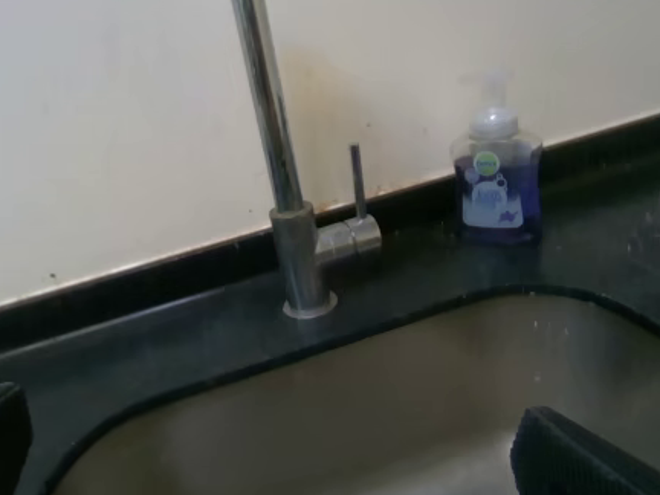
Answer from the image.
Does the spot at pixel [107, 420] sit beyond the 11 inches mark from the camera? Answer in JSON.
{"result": true}
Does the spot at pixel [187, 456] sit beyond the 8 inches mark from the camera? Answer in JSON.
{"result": true}
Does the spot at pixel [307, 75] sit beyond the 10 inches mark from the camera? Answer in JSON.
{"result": true}
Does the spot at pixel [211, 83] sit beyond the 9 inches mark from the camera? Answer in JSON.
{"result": true}
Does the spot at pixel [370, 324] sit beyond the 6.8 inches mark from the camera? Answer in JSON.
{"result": true}
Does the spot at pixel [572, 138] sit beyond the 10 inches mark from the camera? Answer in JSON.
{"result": true}
